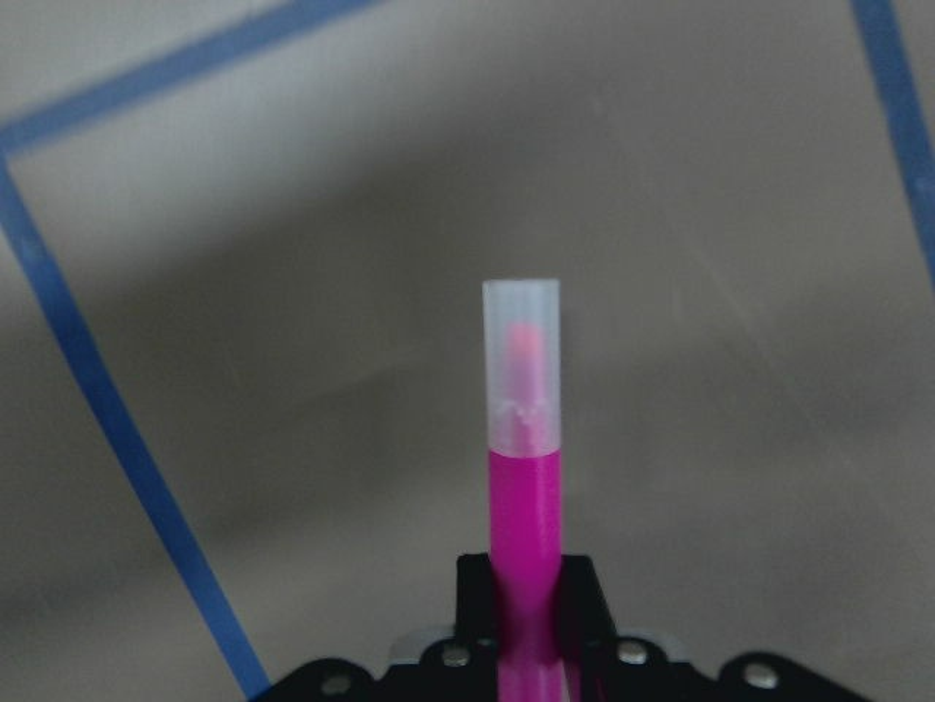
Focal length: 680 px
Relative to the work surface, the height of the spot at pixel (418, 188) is 0 mm.
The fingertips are 45 mm off the work surface.
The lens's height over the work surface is 190 mm.
